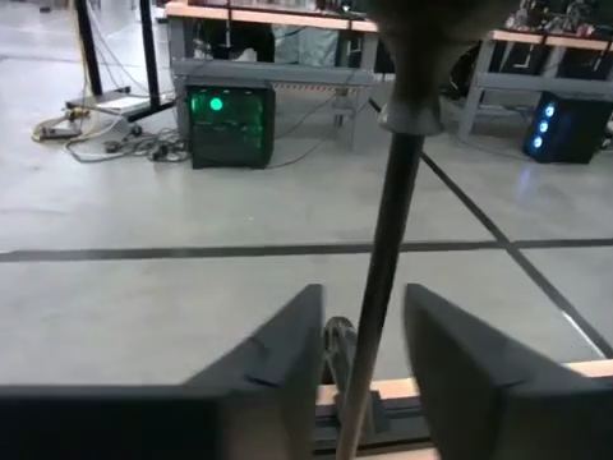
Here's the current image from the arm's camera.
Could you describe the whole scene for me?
A long dark rod runs down the middle of the view, with blurry dark gripper parts near the bottom and the edge of a light wooden surface below. Behind it is a pale grey floor crossed by dark lines. At the back are workbenches with wood-coloured tops, loose cables, and two computer cases glowing green and blue.

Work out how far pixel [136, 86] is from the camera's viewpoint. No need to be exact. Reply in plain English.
Pixel [136, 86] has a depth from the camera of 11 ft.

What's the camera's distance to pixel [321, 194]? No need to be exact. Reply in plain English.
In this image, the depth of pixel [321, 194] is roughly 8 ft.

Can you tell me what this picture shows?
A dark rod held up close to the camera in front of a workshop-like room with a pale floor, workbenches and lit-up computer towers.

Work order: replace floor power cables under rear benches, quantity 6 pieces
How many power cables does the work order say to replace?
The work order says to replace 6 pieces.

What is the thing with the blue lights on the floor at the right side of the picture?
A black computer tower

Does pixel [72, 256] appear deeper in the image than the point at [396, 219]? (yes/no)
Yes

